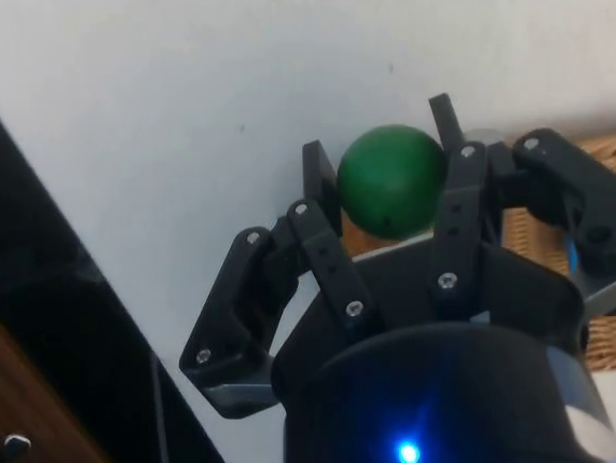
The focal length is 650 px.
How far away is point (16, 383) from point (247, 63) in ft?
1.839

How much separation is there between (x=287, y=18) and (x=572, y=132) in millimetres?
195

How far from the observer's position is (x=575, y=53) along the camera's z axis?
1.288ft

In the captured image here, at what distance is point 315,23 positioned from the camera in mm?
407

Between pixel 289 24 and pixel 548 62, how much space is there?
0.520 feet

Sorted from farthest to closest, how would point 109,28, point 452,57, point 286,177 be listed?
point 286,177, point 109,28, point 452,57

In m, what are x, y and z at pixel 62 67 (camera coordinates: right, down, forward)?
(-0.170, -0.114, 0.460)

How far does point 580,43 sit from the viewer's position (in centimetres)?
38.9

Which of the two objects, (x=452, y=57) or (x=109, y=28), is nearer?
(x=452, y=57)

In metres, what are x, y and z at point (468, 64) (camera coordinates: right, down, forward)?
(0.099, -0.103, 0.408)

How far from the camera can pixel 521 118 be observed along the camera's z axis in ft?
1.392

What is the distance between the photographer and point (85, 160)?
50.9 cm

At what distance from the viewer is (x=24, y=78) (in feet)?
1.545

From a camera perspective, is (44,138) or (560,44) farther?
(44,138)

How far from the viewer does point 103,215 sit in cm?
54.3

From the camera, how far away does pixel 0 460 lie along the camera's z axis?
88.7 cm

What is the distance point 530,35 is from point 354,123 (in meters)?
0.121

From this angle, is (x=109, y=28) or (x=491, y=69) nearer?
(x=491, y=69)

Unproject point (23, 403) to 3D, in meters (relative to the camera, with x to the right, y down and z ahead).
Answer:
(-0.353, 0.213, 0.816)

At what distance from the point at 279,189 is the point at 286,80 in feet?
0.295

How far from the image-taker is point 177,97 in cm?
45.9

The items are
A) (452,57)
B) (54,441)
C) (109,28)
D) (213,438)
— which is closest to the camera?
(452,57)

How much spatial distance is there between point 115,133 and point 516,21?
0.938ft
